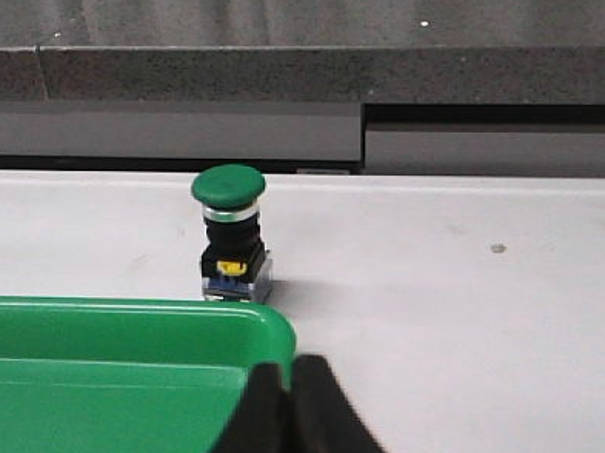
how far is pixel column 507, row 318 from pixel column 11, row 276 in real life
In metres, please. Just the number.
0.289
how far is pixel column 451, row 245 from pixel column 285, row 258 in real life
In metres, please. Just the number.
0.102
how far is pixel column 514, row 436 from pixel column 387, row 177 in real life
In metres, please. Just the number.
0.245
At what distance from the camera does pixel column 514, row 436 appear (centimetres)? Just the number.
33.5
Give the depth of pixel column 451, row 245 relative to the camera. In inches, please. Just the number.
18.3
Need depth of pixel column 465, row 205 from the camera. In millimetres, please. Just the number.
506
